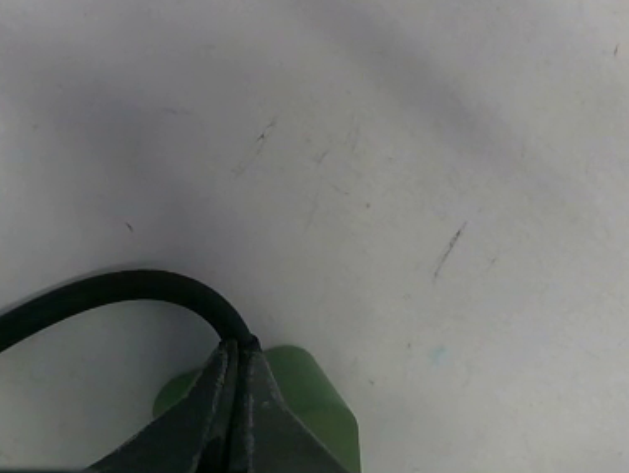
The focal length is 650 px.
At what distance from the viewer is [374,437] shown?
0.20 m

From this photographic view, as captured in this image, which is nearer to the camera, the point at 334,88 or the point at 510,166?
the point at 334,88

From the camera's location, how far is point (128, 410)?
160 millimetres

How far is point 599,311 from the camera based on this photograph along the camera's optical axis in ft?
0.70

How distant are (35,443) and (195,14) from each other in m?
0.11

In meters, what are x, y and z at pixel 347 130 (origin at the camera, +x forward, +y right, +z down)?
(0.160, 0.008, -0.025)

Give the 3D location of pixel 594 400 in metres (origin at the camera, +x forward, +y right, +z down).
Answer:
(0.228, 0.097, 0.057)

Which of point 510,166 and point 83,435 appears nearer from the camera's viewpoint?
point 83,435

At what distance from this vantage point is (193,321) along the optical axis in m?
0.16

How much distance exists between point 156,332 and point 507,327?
0.352 feet

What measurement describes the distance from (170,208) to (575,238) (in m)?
0.12

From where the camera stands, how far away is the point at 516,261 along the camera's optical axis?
194 mm

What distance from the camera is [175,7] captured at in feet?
0.45

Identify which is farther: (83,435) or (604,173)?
(604,173)

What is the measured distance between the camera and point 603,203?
200mm

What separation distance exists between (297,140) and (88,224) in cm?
5.2

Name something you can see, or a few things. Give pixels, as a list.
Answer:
- cord (55,307)

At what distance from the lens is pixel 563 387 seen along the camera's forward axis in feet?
0.72
